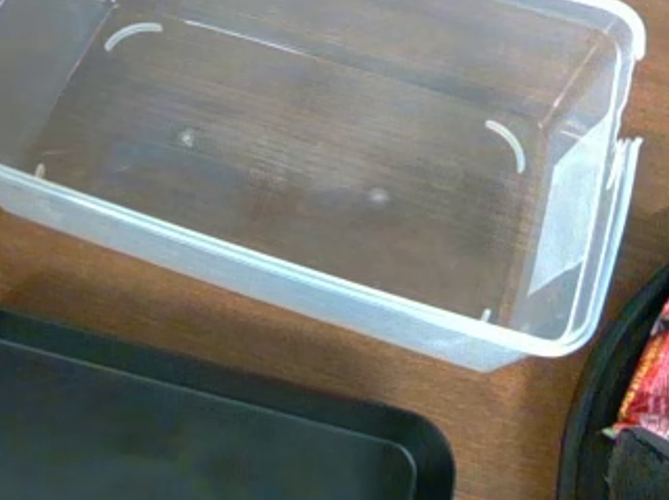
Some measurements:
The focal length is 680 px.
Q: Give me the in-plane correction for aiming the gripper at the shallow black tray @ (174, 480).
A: left 5.4cm, then down 18.2cm
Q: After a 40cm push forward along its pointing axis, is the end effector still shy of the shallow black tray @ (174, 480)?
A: no
